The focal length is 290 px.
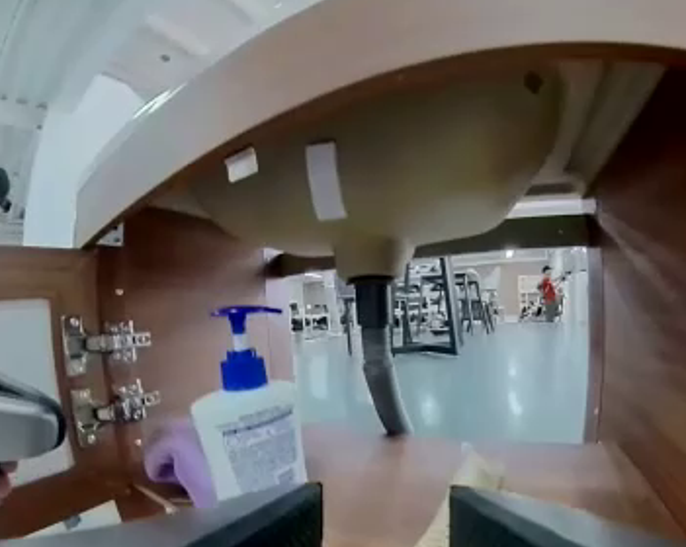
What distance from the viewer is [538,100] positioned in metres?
0.176

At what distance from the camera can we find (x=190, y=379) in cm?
39.1

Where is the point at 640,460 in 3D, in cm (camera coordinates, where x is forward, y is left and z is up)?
(15.0, -27.0, -15.5)

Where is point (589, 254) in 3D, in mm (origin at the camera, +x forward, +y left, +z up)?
(351, -354, 46)

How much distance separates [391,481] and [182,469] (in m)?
0.186

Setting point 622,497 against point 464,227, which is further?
point 464,227

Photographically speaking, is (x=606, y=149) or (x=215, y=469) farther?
(x=606, y=149)

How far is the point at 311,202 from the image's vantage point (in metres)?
0.256

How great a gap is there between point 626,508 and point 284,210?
0.380 m

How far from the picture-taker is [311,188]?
0.245 meters

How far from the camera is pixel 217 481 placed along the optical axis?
15.7 cm

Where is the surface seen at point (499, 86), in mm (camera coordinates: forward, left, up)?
(166, -94, 125)

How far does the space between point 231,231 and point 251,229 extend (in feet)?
0.106

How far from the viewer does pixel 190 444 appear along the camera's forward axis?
20.4 cm

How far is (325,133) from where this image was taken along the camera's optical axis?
0.215m

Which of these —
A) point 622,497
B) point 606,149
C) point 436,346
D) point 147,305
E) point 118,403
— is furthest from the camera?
point 436,346

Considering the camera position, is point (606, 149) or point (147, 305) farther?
point (147, 305)

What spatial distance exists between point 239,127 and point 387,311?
0.214 m

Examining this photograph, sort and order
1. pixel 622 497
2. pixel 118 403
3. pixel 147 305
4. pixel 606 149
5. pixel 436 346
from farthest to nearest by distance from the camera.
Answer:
1. pixel 436 346
2. pixel 147 305
3. pixel 118 403
4. pixel 606 149
5. pixel 622 497

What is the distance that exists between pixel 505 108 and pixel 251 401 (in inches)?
9.97

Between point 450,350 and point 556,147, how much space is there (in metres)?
1.574

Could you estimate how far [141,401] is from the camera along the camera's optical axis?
12.31 inches

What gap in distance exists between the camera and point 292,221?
0.285 m
